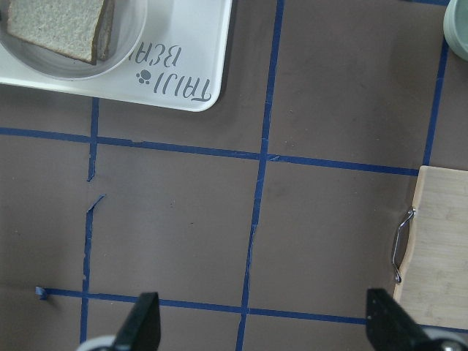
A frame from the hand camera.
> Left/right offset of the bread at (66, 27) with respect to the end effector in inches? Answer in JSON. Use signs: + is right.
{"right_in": -9.1}
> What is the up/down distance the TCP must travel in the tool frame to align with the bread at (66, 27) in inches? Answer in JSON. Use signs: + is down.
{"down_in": -8.5}
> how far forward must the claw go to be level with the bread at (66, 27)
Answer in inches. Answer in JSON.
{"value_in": 11.8}
